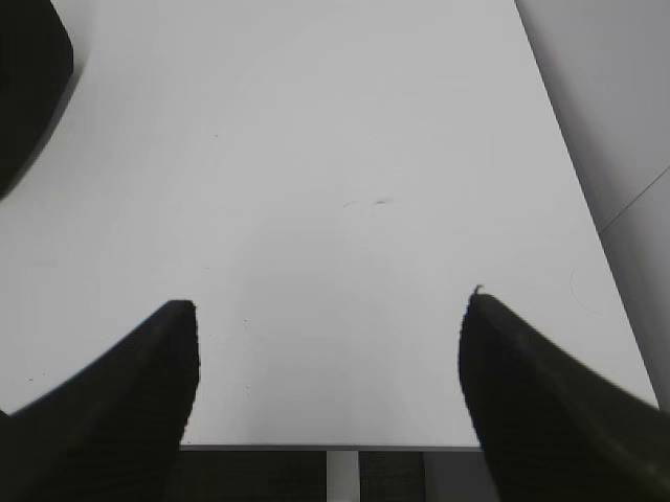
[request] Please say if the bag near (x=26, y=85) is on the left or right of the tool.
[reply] left
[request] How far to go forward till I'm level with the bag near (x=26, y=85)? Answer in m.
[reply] 0.253
